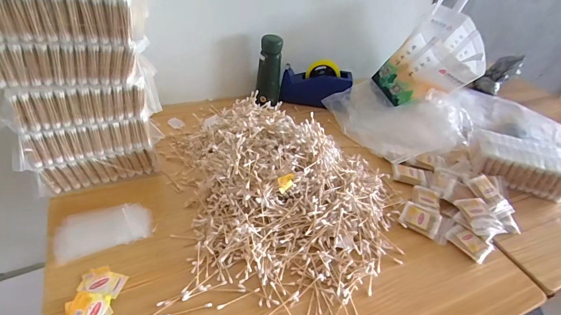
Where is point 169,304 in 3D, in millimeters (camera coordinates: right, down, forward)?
(-169, 224, 514)

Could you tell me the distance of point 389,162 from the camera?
80.7cm

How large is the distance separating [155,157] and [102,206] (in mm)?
144

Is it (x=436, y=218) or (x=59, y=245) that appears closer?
(x=59, y=245)

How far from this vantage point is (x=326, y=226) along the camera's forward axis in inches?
24.58

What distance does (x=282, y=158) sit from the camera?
0.669 metres

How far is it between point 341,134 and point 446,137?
0.897 ft

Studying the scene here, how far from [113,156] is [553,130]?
3.825 ft

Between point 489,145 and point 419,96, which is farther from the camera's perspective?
point 419,96

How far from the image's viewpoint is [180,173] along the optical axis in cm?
72.9

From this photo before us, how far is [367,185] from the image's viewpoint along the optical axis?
0.718m

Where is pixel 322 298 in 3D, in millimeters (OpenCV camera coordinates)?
(69, 228, 546)

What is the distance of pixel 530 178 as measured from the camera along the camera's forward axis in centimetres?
78.6

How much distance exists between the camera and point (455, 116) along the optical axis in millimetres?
899

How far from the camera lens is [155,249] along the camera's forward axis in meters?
0.584

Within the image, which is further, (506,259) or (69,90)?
(506,259)

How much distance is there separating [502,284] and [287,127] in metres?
0.496

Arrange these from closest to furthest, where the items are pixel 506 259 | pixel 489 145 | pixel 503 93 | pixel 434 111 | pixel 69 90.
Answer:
pixel 69 90 < pixel 506 259 < pixel 489 145 < pixel 434 111 < pixel 503 93

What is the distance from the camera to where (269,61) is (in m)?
0.880

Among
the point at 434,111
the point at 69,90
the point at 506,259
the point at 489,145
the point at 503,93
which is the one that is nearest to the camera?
the point at 69,90

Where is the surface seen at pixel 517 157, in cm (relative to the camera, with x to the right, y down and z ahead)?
(54.0, 0.1, 76.9)

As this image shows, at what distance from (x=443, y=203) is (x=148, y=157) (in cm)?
62.7

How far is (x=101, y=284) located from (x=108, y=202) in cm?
21.2
